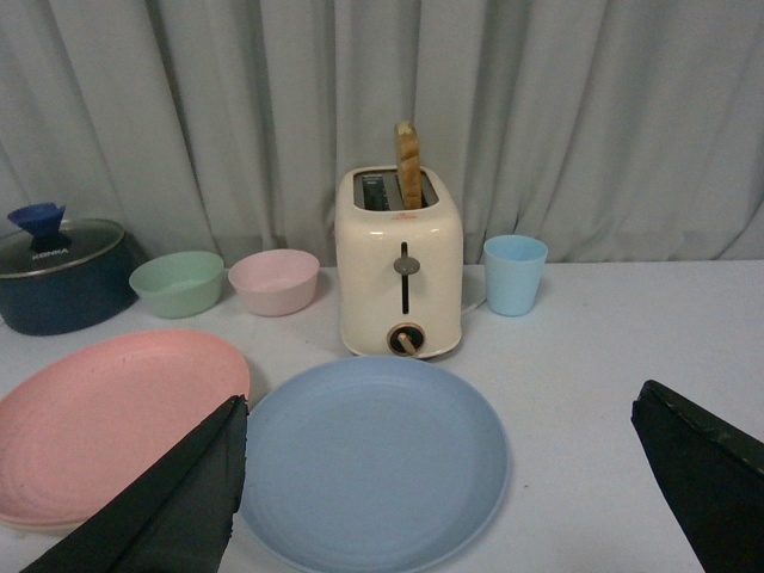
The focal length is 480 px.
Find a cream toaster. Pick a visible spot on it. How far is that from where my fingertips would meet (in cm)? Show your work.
Where the fingertips would meet: pixel (419, 399), depth ≈ 10.0 cm
Cream toaster: pixel (399, 253), depth ≈ 45.0 cm
Forward = object depth − fingertip depth = 45.0 − 10.0 = 35.0 cm
Right of the fingertips ≈ 0.8 cm
Down from the fingertips ≈ -5.9 cm
Distance = √(forward² + right² + down²) = √(35.0² + 0.8² + (-5.9)²) = 35.5 cm
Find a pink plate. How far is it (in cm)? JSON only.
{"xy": [86, 424], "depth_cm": 45.4}
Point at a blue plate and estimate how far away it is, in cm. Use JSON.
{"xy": [377, 454], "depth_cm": 41.3}
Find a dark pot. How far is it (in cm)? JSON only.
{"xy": [65, 277], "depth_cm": 56.7}
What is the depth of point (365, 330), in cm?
49.5
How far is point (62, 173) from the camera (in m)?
0.635
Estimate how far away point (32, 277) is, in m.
0.551
